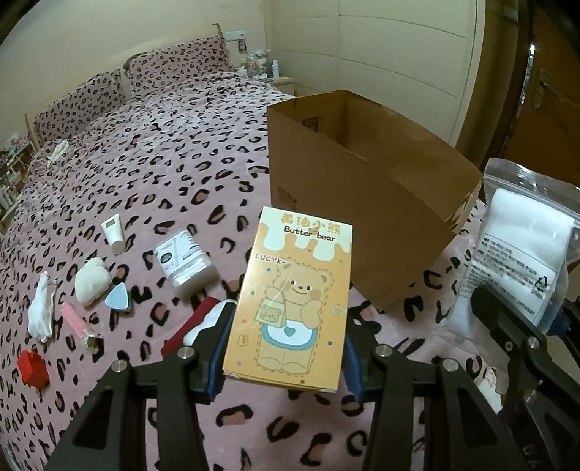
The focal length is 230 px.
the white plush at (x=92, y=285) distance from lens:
24.8cm.
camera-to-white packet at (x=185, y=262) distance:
27.1cm.
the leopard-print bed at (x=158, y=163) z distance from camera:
48.9cm.
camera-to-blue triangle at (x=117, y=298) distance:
24.8cm.
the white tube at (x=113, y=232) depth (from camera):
32.3cm.
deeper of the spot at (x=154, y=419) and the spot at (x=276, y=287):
The spot at (x=154, y=419).
